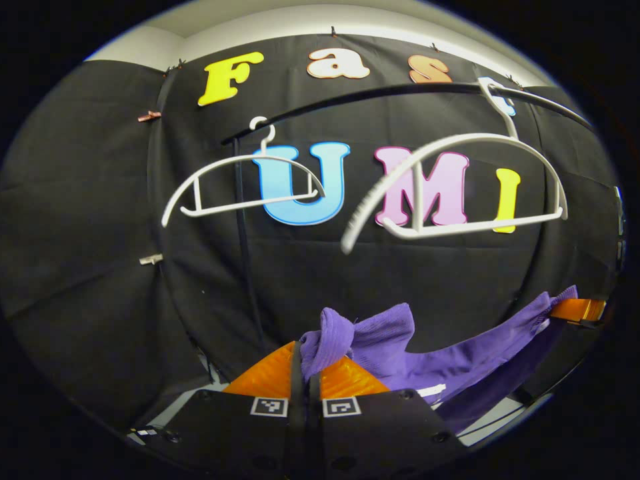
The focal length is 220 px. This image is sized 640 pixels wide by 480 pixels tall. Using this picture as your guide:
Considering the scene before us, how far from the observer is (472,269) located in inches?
24.58

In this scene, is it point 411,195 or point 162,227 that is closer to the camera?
point 411,195

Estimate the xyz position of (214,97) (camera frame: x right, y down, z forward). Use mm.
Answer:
(-413, -664, 599)

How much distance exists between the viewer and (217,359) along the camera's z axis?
2.980 ft

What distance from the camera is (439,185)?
0.590m

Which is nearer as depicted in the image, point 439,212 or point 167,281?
point 439,212

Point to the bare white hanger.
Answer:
(459, 187)

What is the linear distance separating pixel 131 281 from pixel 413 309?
43.77 inches

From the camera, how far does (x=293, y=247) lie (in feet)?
2.345

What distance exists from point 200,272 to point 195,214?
65.5 centimetres

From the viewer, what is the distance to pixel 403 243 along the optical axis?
0.652 meters

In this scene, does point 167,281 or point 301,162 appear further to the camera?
point 167,281

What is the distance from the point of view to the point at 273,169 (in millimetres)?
672

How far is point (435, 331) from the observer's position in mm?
691

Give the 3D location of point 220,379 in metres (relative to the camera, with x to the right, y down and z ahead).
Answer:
(-0.618, 1.013, 0.969)

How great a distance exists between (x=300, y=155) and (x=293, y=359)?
0.685 m

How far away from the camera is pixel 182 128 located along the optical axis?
63.5cm

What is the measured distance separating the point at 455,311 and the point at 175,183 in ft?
4.152
